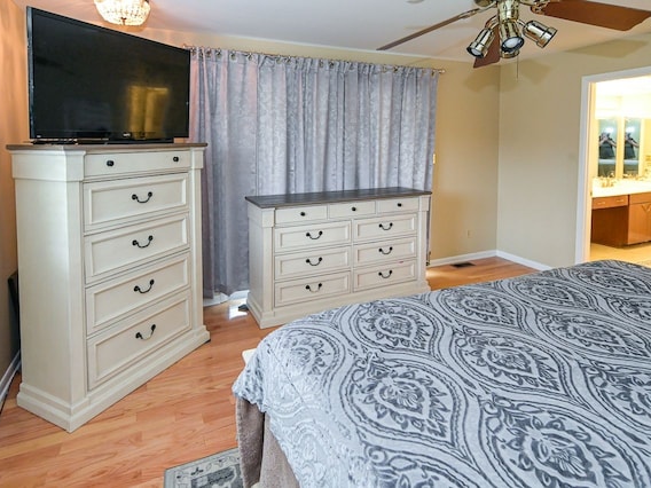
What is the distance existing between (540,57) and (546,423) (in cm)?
477

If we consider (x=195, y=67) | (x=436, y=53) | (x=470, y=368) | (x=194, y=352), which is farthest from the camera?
(x=436, y=53)

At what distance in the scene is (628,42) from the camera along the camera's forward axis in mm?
3998

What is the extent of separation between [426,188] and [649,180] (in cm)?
386

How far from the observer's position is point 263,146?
3.98 metres

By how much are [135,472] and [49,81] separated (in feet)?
5.84

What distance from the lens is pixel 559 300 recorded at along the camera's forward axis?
1844mm

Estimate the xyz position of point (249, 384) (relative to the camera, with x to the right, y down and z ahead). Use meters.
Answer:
(-0.26, 0.47, 1.60)

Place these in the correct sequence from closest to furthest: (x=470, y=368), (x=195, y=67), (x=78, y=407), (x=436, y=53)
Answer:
(x=470, y=368) → (x=78, y=407) → (x=195, y=67) → (x=436, y=53)

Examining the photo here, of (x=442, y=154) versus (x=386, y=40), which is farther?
(x=442, y=154)

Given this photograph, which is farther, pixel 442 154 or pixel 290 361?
pixel 442 154

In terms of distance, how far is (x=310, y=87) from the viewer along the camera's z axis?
411 centimetres

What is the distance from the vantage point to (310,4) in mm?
3027

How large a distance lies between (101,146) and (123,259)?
598 mm

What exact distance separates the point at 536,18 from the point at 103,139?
306 cm

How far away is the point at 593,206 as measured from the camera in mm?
5757

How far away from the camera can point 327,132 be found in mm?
4254

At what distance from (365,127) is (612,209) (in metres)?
3.69

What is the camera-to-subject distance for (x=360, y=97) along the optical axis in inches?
172

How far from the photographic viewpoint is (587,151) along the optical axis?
14.6ft

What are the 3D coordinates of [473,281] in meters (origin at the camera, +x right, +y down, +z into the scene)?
(1.47, 0.37, 4.70)

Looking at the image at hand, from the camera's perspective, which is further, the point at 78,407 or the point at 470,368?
the point at 78,407

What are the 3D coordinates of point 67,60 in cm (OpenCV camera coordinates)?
(-123, -87, 227)
